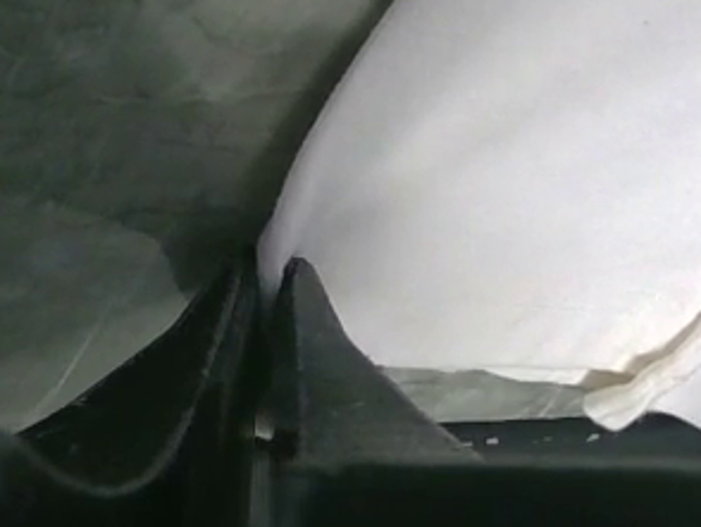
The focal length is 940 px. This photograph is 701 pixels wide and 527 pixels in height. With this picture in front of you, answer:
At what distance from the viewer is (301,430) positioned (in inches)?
3.23

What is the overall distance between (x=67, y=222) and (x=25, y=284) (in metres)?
0.013

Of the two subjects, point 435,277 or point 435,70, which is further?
point 435,277

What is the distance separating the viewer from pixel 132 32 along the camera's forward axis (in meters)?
0.113

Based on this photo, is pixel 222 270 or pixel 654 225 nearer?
pixel 222 270

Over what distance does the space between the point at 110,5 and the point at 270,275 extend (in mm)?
53

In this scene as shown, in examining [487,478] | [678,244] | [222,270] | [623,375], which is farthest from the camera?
[623,375]

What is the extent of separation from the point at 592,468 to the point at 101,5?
9.1 cm

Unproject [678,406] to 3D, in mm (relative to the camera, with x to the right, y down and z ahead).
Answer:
(93, 40, 276)

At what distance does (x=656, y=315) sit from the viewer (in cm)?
23.2

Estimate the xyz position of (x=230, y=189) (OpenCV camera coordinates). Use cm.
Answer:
(-1.8, -1.1, 14.2)

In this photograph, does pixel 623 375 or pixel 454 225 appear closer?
pixel 454 225

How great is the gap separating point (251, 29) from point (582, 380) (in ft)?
0.493

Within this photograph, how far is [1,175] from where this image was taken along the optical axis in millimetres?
119

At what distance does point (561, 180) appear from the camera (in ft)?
0.575

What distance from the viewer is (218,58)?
0.402 feet

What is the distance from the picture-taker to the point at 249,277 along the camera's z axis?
0.437ft

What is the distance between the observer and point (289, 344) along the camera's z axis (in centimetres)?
10.6

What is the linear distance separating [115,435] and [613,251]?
145 millimetres

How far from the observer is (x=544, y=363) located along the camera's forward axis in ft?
0.735

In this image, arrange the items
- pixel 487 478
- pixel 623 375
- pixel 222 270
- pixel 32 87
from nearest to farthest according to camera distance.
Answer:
pixel 487 478 → pixel 32 87 → pixel 222 270 → pixel 623 375

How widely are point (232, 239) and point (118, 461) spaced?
81 mm

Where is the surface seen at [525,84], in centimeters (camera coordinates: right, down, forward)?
(2.9, -2.9, 15.2)
